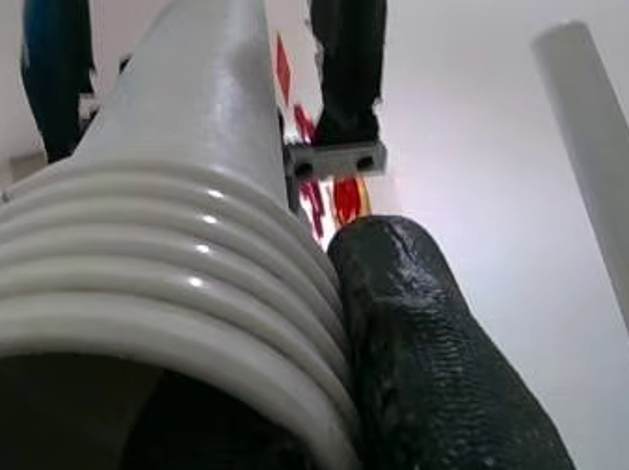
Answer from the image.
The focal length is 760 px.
Operator: The spot at pixel column 34, row 233 is how far from the camera (cm)? Just the number.
Robot: 6.3
Operator: How far is the spot at pixel column 23, row 205 from where the picture was taken (cm)? Just the number.
Robot: 6.6
Operator: 4 cm: is the white table leg at column 159, row 248 farther than that from the camera? (Y/N)
Robot: Y
Operator: Estimate how far from the lens the spot at pixel column 322, row 444 is. Measure in cm. Just the number.
Robot: 6.0
Operator: Give me the direct distance from the white table leg at column 159, row 248 to the spot at pixel column 218, row 283. Measure in cm. Just the number.
Robot: 0.6
Operator: Tell me how far it is between the spot at pixel column 34, row 233 and the spot at pixel column 23, row 205. Measure in cm. Just the number.
Robot: 0.5
Operator: I'm checking: the spot at pixel column 242, row 249 further than 5 cm from the camera? (Y/N)
Robot: Y
